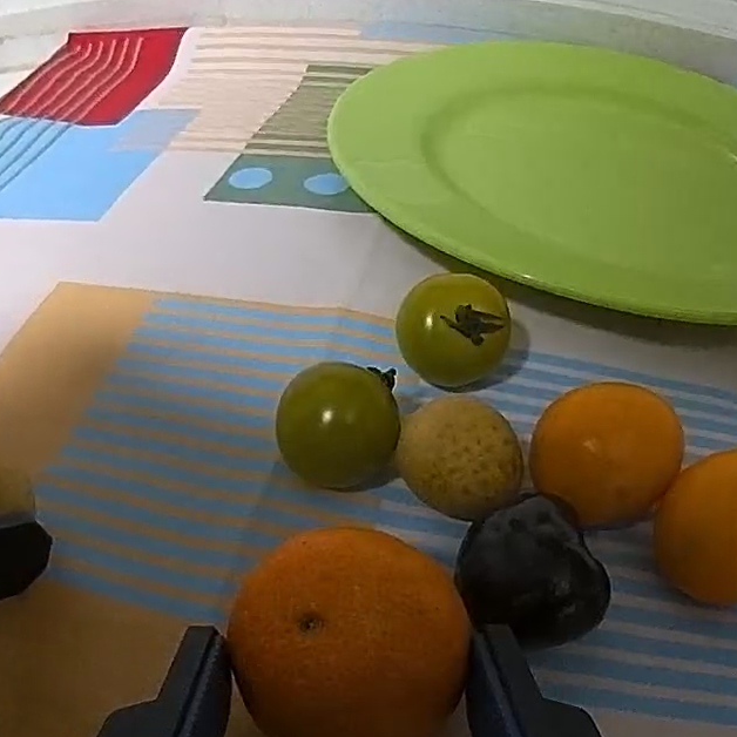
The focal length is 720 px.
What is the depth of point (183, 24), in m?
0.358
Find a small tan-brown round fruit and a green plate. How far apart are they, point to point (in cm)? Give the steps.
Small tan-brown round fruit: pixel (457, 455), depth ≈ 14.8 cm
Green plate: pixel (594, 175), depth ≈ 25.2 cm
Gap in the image plane ≈ 12.9 cm
Depth gap = 25.2 - 14.8 = 10.4 cm
Straight-line distance = √(gap in the image plane² + depth gap²) = √(12.9² + 10.4²) = 16.6 cm
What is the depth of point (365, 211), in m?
0.244
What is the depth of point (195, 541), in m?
0.159
